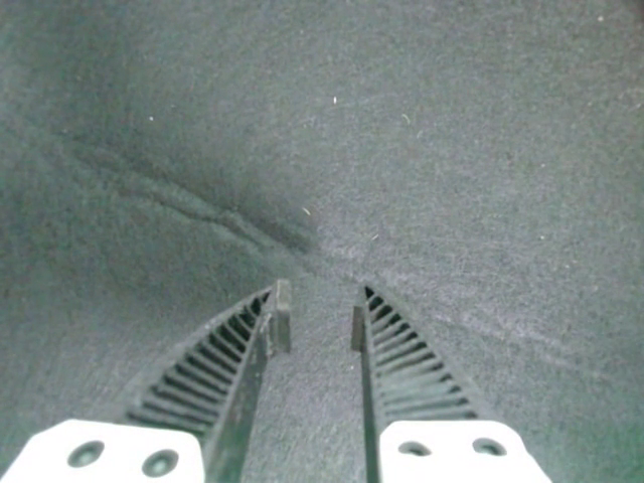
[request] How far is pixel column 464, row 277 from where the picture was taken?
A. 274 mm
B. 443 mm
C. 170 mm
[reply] C
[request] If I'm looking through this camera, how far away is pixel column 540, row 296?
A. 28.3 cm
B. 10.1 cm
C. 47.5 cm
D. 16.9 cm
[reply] D
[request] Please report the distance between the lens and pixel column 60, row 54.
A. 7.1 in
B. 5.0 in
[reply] A
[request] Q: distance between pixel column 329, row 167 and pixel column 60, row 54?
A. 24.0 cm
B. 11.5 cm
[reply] B
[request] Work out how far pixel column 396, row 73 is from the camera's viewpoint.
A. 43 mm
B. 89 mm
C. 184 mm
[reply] C
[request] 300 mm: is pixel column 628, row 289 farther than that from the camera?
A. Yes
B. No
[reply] B
